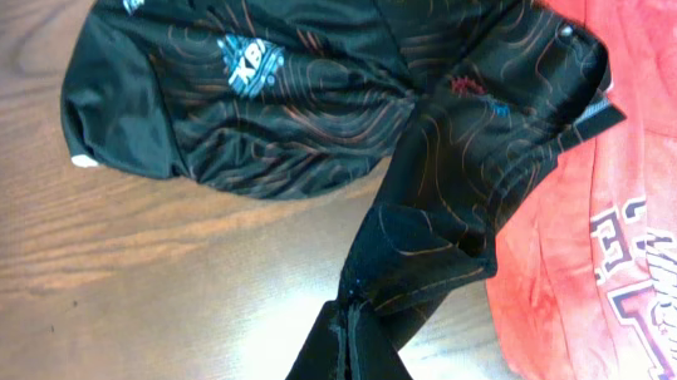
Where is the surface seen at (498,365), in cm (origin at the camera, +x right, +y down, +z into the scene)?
(14.4, 15.9, 36.8)

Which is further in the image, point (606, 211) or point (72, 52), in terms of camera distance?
point (72, 52)

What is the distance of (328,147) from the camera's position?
0.364m

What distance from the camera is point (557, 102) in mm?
328

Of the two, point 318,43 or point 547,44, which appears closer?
point 547,44

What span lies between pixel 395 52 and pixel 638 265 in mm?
274

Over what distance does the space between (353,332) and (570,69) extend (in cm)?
33.3

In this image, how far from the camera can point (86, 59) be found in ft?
1.317

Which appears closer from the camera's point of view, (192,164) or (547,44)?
(547,44)

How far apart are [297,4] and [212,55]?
94 mm

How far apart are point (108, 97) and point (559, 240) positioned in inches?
17.17

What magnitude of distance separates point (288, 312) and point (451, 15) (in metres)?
0.309

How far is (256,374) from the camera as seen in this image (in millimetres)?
402

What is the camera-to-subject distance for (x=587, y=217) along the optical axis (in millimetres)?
342

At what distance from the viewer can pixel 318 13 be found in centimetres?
35.9

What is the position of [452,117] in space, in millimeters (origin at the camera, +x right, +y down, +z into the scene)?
(90, -58, 320)

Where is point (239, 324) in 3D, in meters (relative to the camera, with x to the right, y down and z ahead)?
(-0.097, 0.132, 0.403)

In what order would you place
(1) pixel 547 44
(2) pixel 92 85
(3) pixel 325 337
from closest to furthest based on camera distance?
(3) pixel 325 337
(1) pixel 547 44
(2) pixel 92 85

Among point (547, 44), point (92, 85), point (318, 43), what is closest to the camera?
point (547, 44)

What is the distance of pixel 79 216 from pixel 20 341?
0.503 ft

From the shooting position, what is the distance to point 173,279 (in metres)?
0.412

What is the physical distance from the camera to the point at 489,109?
1.066 feet

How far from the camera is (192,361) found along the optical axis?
1.350 ft
